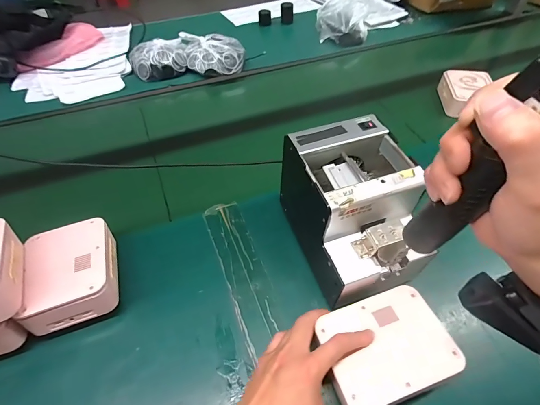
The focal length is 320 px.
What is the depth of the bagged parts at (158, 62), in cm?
78.5
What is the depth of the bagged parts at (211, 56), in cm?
78.0
